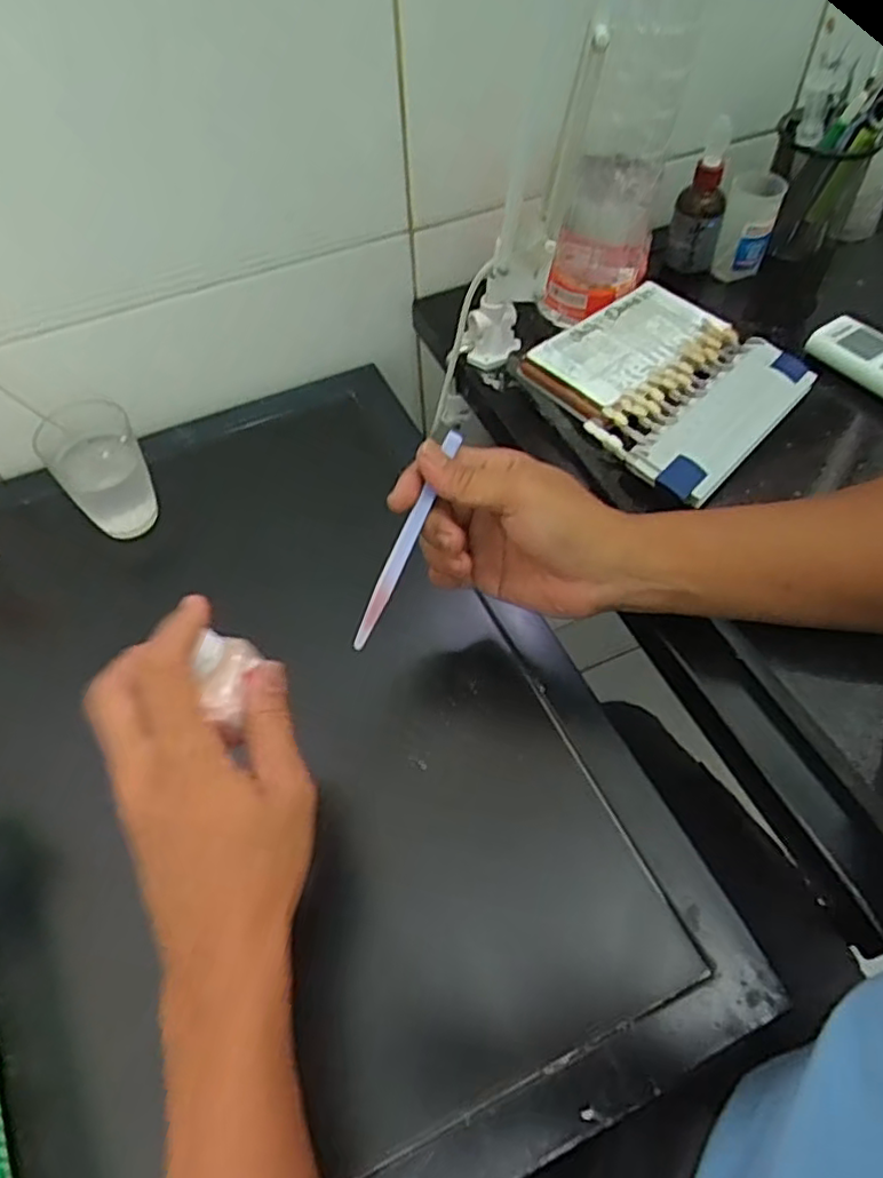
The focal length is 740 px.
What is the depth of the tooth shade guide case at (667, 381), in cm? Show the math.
Edge pixels: (536, 345), (711, 498)
Actual size: about 17.6 cm
Apparent size = sqrt((711 - 536)^2 + (498 - 345)^2) = 232 px
Distance from the camera = focal length * actual size / apparent size = 740 * 17.6 / 232 = 56.1 cm
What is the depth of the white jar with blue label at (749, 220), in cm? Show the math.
Edge pixels: (766, 171), (727, 283)
Actual size: about 10.7 cm
Apparent size = sqrt((766 - 727)^2 + (283 - 171)^2) = 119 px
Distance from the camera = focal length * actual size / apparent size = 740 * 10.7 / 119 = 66.5 cm
